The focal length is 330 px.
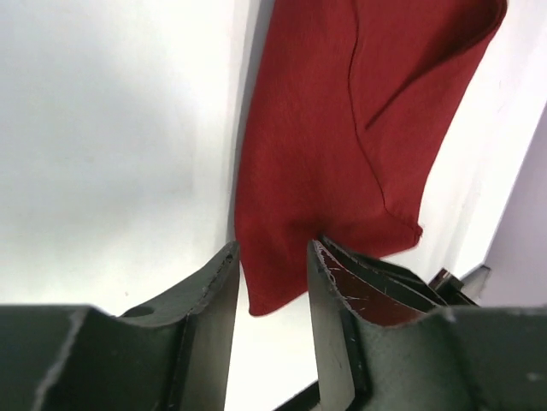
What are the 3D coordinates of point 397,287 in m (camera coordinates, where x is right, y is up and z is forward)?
(0.078, -0.050, 0.213)

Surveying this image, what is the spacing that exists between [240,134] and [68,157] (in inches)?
3.26

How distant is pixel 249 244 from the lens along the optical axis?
20.7 centimetres

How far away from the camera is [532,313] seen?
0.034 meters

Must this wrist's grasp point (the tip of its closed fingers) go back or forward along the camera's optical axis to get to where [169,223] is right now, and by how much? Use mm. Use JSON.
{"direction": "forward", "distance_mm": 22}

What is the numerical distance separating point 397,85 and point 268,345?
0.230 meters

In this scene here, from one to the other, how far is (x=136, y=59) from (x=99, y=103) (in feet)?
0.075

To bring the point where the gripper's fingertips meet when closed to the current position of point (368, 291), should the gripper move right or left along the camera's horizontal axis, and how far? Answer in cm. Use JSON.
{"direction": "right", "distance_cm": 2.7}

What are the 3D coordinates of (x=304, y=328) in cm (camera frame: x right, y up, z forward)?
(2.6, -11.0, 30.5)

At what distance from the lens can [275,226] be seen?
0.712ft

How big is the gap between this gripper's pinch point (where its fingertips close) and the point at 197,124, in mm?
70

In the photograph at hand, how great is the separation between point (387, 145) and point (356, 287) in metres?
0.206

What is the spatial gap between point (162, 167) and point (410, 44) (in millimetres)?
205

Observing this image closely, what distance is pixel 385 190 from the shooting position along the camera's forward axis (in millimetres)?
295

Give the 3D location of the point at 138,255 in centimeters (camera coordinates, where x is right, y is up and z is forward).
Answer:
(-6.9, -2.4, 16.6)

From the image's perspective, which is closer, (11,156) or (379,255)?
(11,156)

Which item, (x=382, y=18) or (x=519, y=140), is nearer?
(x=382, y=18)

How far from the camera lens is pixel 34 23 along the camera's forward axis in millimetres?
110

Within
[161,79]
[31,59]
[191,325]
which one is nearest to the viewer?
[191,325]

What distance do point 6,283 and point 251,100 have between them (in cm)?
13.6

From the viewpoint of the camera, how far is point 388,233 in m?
0.328

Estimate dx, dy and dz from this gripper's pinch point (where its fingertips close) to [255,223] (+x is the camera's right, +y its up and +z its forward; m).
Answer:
(-0.011, 0.008, 0.056)

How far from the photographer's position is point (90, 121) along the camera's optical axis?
13.1cm

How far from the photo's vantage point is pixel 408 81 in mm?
262

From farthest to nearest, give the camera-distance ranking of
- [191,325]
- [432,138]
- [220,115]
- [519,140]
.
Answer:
[519,140]
[432,138]
[220,115]
[191,325]

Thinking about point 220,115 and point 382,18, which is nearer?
point 220,115

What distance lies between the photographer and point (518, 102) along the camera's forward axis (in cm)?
49.8
